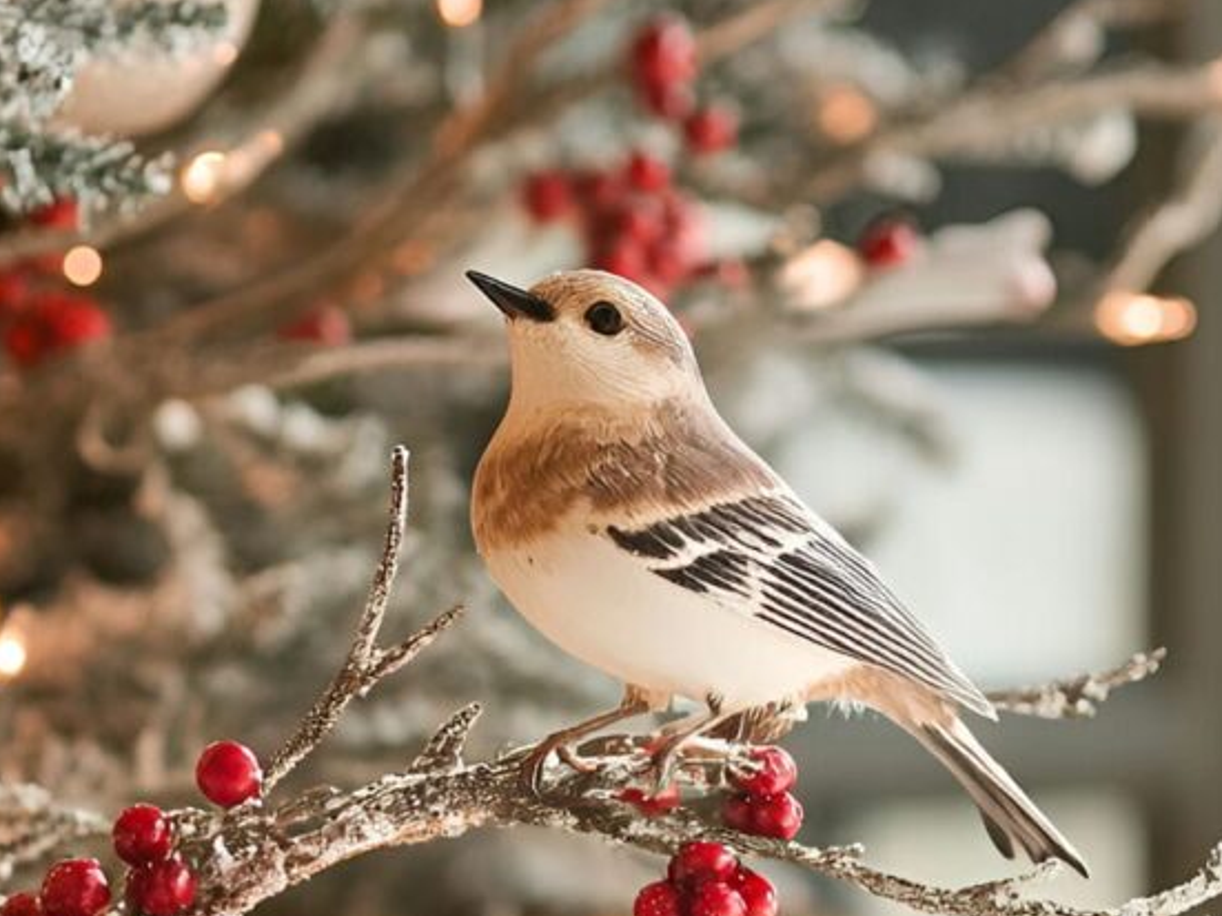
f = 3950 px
| the brown and white bird ornament at (x=697, y=553) real-world length (mm) | 148 |
| camera-to-brown and white bird ornament at (x=697, y=553) distance (mm) | 678 |
